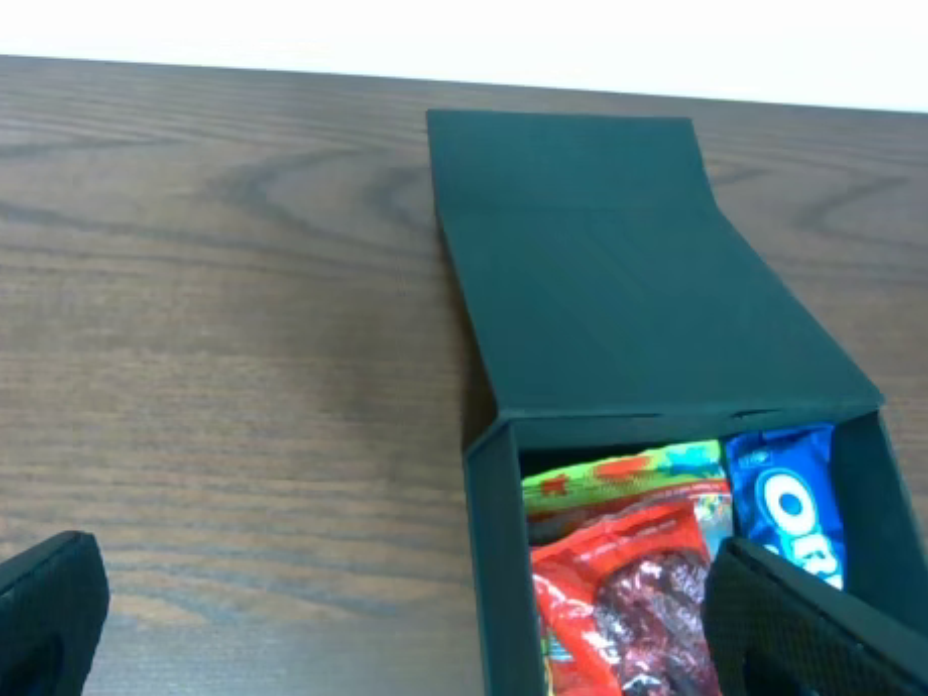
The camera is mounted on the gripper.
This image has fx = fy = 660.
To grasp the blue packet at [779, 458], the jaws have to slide right.
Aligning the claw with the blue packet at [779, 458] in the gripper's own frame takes 20.0 centimetres right and 13.7 centimetres down.
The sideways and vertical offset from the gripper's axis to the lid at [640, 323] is 13.0 centimetres right and 7.7 centimetres down.
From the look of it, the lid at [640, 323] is 35.5 centimetres from the camera.
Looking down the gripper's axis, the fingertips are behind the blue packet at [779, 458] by 21.0 centimetres.
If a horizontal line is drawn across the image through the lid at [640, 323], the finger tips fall below it.
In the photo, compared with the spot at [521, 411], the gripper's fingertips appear lower.
